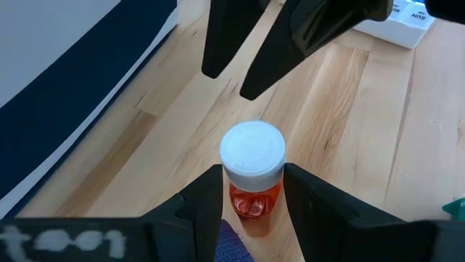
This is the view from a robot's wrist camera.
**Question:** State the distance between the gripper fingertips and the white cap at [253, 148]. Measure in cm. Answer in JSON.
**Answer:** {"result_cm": 1.3}

